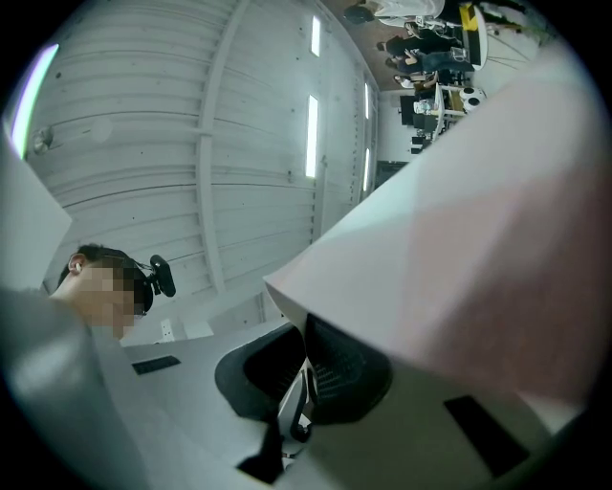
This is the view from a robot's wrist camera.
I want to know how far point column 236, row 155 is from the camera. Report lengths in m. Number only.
1.36
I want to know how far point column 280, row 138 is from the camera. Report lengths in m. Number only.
1.56
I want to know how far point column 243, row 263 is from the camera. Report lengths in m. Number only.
1.76
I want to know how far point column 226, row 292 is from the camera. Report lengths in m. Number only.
1.57
